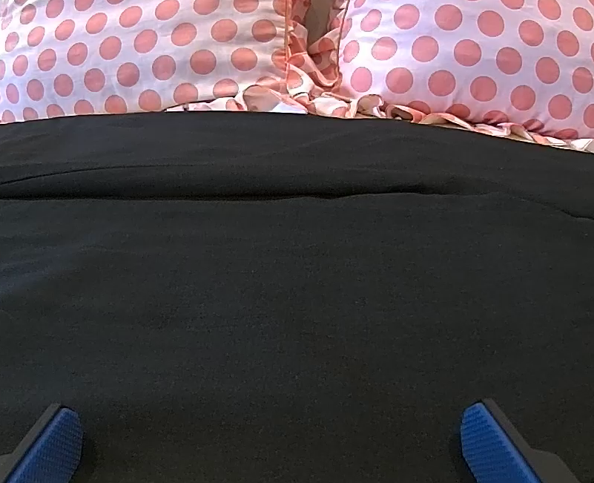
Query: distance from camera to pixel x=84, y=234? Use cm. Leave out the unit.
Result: 20.3
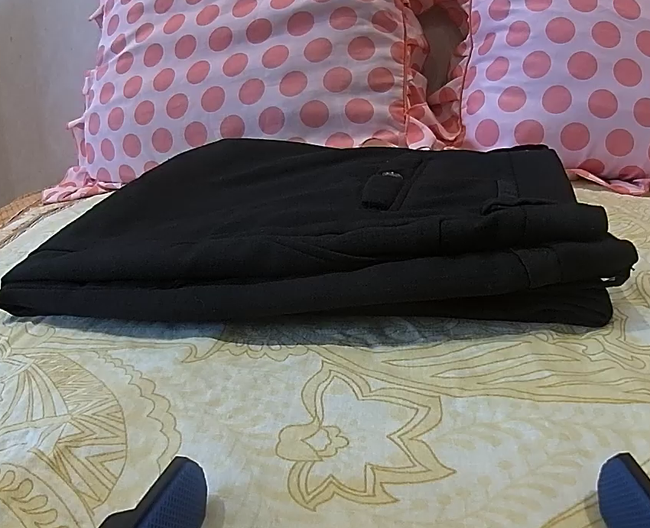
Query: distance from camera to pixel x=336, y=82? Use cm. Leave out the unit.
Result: 46.3
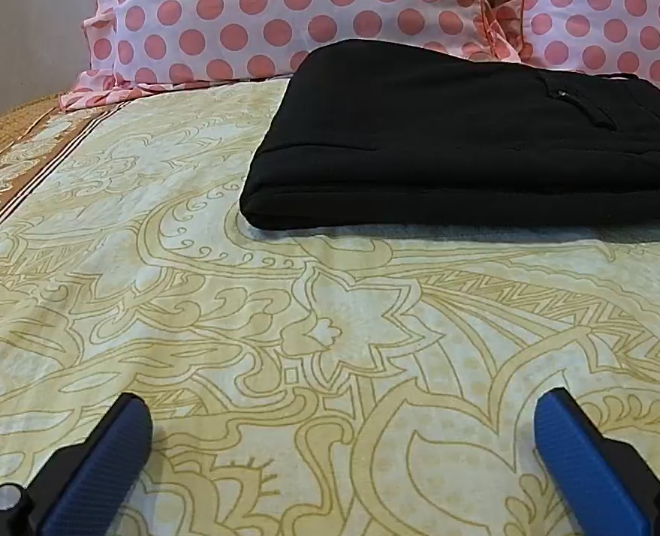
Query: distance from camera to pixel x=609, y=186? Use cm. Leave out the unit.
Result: 18.1
